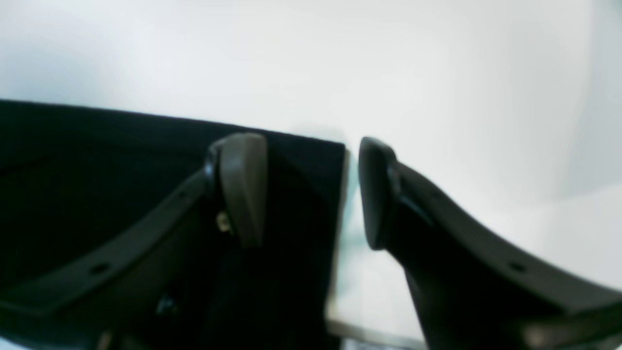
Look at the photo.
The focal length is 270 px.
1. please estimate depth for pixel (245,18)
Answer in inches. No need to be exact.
5
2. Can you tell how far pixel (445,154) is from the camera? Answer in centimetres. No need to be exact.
12
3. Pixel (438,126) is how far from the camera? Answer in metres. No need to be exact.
0.12
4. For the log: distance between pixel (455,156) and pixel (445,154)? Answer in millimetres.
5
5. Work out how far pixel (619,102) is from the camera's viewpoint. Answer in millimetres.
127
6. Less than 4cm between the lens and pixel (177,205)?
No.
